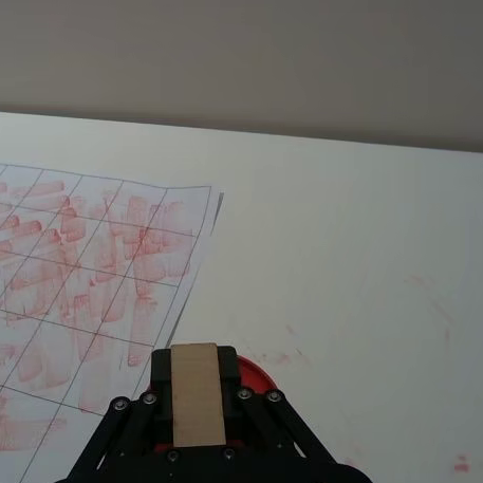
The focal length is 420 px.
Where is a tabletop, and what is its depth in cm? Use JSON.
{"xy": [437, 307], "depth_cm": 21.4}
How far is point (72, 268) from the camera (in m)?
0.247
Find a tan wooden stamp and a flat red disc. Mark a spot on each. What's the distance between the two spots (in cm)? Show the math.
Tan wooden stamp: at (193, 406), depth ≈ 14.5 cm
Flat red disc: at (253, 372), depth ≈ 17.3 cm
Gap across the image ≈ 2.6 cm
Depth gap = 17.3 − 14.5 = 2.8 cm
Straight-line distance = √(gap across the image² + depth gap²) = √(2.6² + 2.8²) = 3.8 cm
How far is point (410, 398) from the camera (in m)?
0.186
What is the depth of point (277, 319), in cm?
21.7
